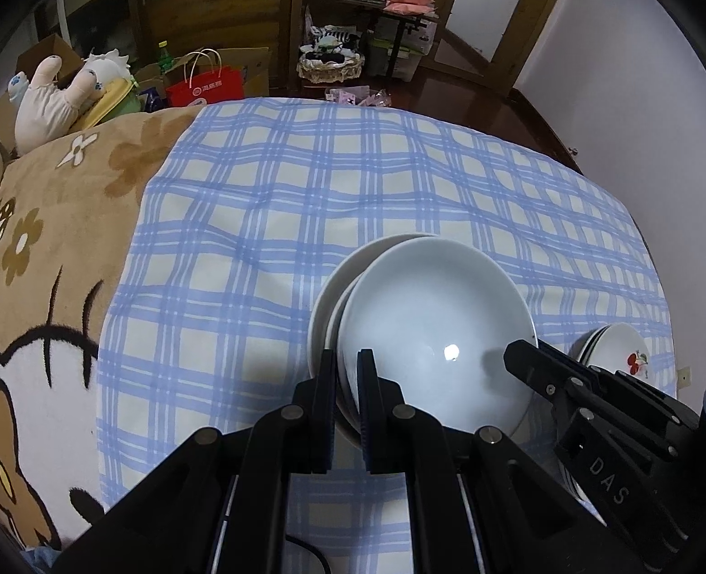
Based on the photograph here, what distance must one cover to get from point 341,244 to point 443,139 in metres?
0.199

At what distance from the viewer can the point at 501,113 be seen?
1331 mm

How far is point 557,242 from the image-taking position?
0.870 ft

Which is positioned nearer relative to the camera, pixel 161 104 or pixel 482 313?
pixel 482 313

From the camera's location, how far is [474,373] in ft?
0.491

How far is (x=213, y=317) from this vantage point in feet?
0.570

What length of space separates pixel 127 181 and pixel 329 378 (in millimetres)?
308

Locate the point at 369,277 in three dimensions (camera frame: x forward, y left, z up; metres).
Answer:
(0.122, -0.007, 0.004)

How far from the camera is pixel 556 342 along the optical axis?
0.206 metres

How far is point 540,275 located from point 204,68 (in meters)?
0.992

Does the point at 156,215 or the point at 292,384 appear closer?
the point at 292,384

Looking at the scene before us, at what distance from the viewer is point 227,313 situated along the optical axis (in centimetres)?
17.6

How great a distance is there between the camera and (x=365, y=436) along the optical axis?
71mm

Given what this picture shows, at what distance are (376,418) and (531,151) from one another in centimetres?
45.6

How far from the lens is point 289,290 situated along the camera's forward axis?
201 millimetres

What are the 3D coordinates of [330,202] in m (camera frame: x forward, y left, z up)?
(0.237, 0.019, 0.074)

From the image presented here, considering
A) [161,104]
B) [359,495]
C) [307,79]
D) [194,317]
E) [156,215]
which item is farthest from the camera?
[307,79]

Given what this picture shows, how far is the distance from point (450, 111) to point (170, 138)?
4.505ft

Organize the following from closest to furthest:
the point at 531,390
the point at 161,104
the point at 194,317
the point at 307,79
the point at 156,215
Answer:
the point at 531,390
the point at 194,317
the point at 156,215
the point at 161,104
the point at 307,79

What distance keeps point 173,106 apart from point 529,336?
909 millimetres

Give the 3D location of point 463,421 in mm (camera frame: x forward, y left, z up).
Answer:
(136, -63, -75)

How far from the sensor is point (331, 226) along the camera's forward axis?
228 millimetres

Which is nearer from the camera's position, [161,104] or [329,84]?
[161,104]
